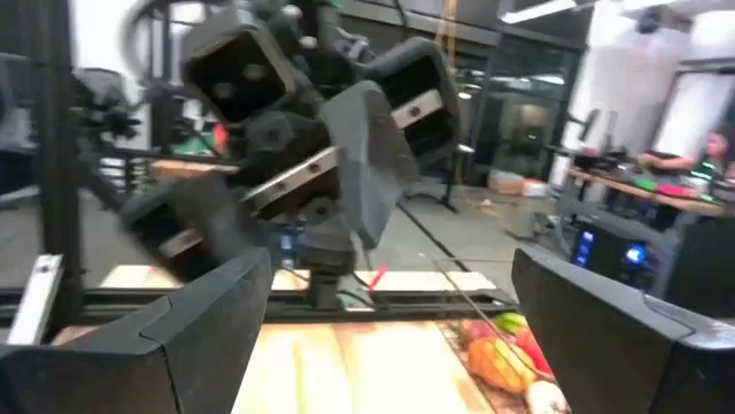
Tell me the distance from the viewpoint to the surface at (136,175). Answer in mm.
1517 millimeters
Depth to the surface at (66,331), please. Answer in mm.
495 millimeters
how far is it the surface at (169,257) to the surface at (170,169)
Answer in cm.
144.1 centimeters
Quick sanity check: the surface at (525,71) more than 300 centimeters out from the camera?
yes
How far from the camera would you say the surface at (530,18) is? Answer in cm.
458.7 centimeters
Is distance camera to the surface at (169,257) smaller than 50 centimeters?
yes
